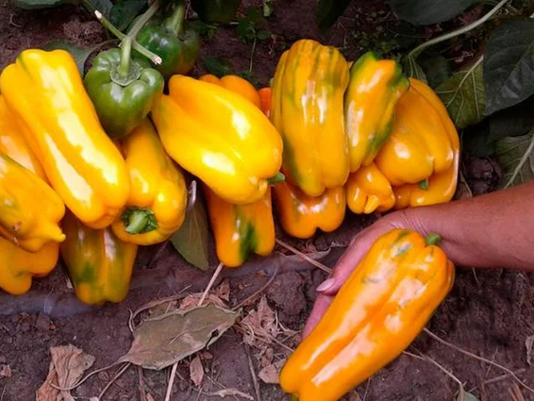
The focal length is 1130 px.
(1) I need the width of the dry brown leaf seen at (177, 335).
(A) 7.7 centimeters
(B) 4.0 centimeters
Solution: B
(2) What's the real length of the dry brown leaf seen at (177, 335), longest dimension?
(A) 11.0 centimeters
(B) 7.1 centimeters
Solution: A
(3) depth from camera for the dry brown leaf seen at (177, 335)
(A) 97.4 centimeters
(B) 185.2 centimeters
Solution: A
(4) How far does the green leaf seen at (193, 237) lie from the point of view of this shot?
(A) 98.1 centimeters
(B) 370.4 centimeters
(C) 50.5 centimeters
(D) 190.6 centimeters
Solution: A
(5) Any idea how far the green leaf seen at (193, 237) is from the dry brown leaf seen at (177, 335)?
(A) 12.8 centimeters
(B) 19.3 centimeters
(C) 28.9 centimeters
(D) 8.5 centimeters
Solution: D
